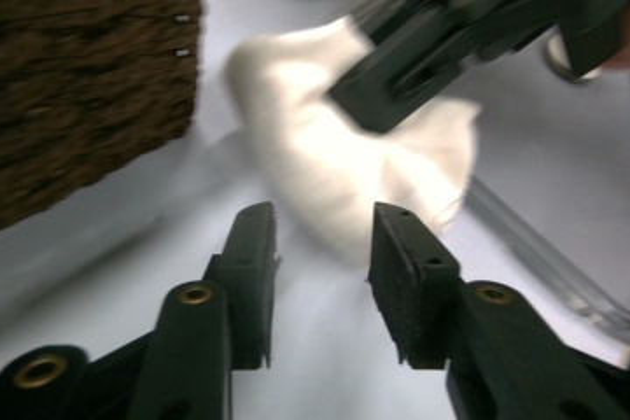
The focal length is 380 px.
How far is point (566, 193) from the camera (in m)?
0.183
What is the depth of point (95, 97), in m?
0.098
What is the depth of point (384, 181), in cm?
11.7
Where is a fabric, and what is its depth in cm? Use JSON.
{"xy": [340, 168], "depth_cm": 11.5}
